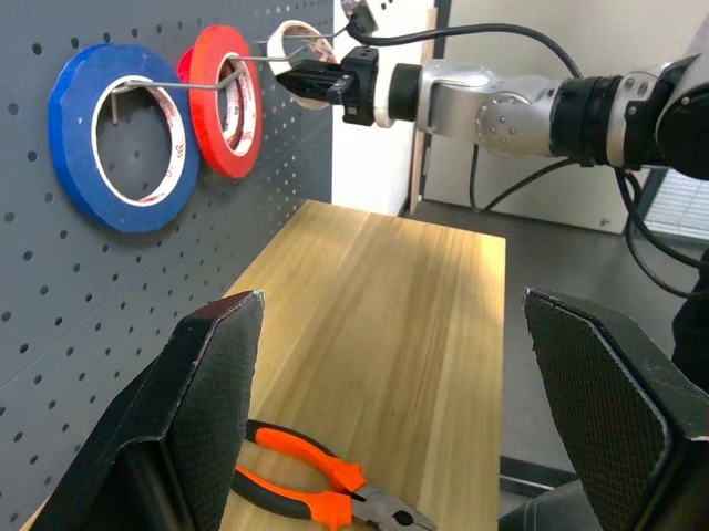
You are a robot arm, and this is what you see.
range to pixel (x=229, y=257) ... 18 in
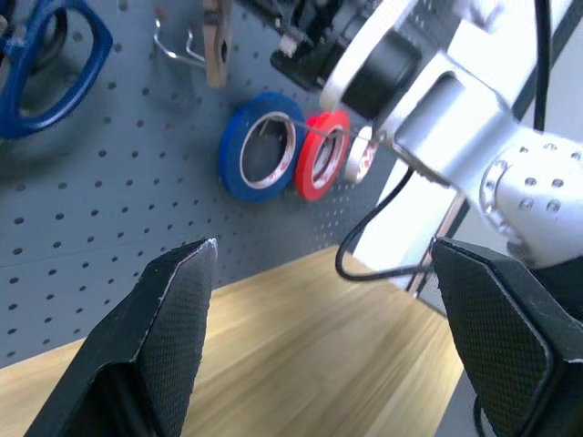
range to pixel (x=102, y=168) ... 10 in
